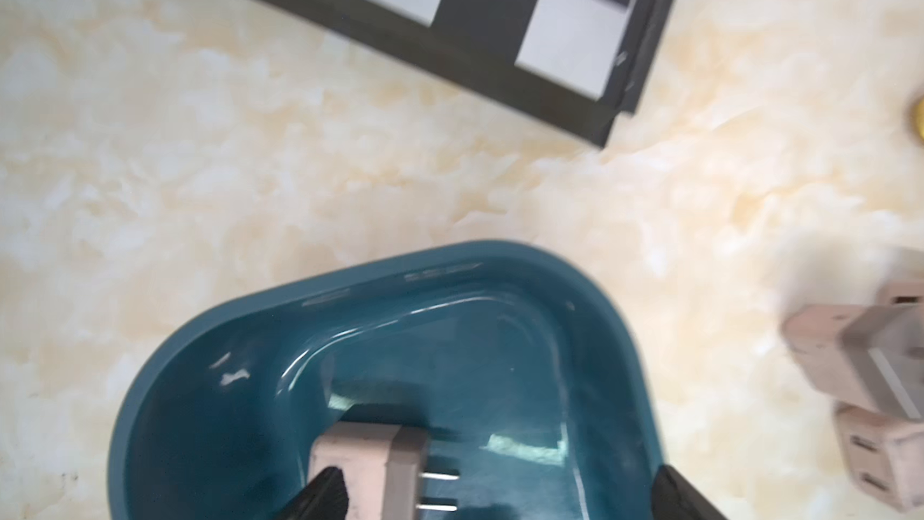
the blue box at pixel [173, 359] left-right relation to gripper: left
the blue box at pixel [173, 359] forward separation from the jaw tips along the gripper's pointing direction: 2.6 cm
